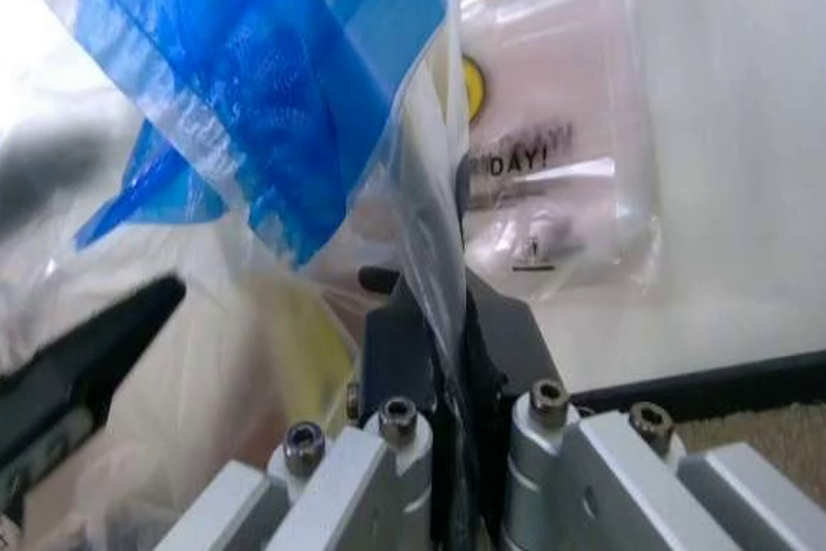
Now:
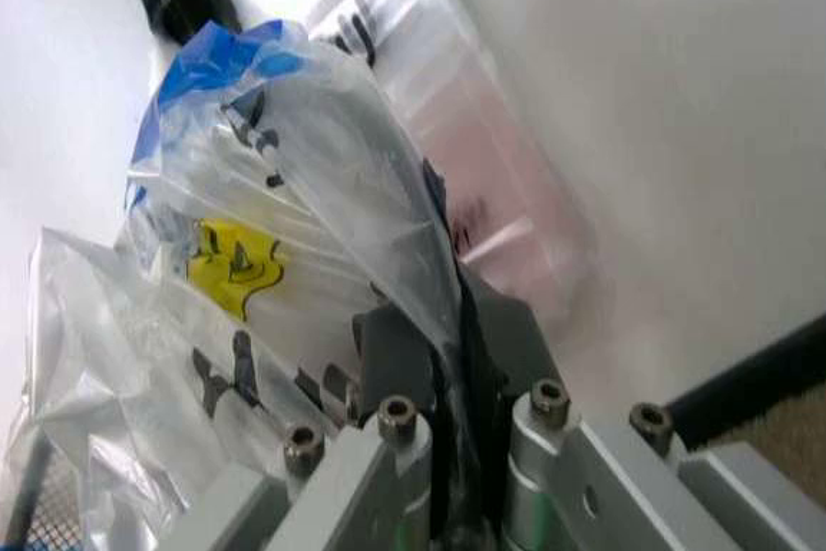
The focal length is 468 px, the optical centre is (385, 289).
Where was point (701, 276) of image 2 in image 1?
[721, 280]
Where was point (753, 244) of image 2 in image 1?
[773, 270]
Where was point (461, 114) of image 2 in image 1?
[584, 31]
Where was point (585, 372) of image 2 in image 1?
[592, 325]
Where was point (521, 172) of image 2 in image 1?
[620, 115]
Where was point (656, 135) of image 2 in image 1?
[732, 136]
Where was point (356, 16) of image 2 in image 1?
out of view
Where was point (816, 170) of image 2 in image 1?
out of view
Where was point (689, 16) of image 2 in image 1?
[805, 36]
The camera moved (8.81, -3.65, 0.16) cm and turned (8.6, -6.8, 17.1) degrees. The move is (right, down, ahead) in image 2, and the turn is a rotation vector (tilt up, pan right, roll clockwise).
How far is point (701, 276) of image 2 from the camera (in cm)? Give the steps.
Same point in image 1: (721, 280)
Lens distortion: small
With the camera's turn undone = (721, 280) rotated by (-8.6, 6.8, -17.1) degrees = (800, 236)
Parallax in x = 800 - 701 = 99 px
Pixels from centre = 800 - 385 = 415 px
Depth = (focal length · move right - pixels from centre · move ahead) / parallax = (468 · 8.81 - 415 · 0.16) / 99 = (4123.08 - 66.4) / 99 = 4056.68 / 99 = 41.0 cm
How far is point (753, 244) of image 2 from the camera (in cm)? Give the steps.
Same point in image 1: (773, 270)
Lens distortion: small, but non-square pixels can throw off triangulation
Depth ≈ 38.7 cm
